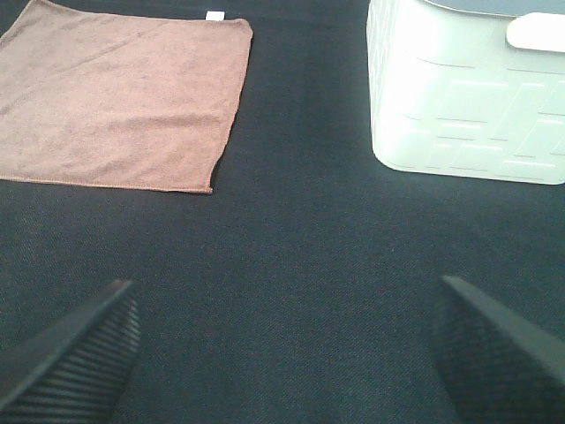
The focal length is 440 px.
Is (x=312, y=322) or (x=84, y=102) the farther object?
(x=84, y=102)

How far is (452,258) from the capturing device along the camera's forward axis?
404 mm

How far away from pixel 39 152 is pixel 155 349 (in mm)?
260

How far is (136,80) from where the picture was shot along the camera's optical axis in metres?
0.549

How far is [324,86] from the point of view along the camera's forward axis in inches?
21.80

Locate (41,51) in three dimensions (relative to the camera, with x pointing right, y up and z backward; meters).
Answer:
(-0.312, 0.188, -0.578)

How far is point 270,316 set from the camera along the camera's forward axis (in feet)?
1.195

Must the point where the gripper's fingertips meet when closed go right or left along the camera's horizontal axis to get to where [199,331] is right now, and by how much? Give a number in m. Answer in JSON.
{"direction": "left", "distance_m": 0.067}

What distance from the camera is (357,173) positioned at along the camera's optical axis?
0.466 metres

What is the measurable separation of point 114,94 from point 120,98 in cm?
1.2

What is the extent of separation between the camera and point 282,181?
0.456 m

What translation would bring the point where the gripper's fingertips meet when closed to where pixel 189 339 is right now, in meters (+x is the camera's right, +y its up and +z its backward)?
(-0.074, -0.082, -0.230)

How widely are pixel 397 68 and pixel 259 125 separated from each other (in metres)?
0.177

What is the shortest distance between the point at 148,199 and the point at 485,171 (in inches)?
13.36

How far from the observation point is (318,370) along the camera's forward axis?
0.339 metres

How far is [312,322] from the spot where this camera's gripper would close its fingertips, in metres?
0.254

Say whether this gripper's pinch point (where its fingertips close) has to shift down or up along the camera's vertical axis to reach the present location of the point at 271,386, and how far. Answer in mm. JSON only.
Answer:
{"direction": "down", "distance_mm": 110}

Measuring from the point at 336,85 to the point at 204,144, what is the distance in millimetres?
188

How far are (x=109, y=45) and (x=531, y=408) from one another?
24.79 inches

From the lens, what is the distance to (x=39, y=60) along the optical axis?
1.861ft

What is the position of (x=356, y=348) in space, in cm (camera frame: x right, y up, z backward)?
(5.8, -12.0, -35.1)

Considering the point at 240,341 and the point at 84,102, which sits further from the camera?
the point at 84,102

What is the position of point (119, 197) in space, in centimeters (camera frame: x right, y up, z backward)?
(-16.1, -0.1, -43.7)

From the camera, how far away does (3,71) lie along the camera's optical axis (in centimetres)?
55.0

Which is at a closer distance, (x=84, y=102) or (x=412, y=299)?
(x=412, y=299)
